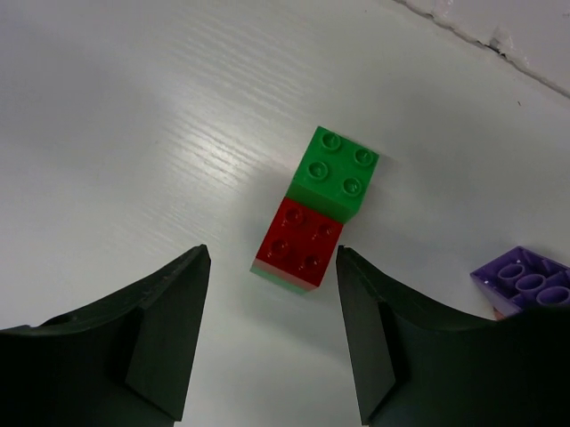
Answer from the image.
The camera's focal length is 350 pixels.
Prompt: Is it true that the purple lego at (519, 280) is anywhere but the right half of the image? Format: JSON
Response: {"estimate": "no"}

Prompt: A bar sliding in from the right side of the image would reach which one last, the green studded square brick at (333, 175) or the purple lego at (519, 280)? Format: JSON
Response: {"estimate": "the green studded square brick"}

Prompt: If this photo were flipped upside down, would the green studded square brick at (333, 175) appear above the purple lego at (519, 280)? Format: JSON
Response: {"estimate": "no"}

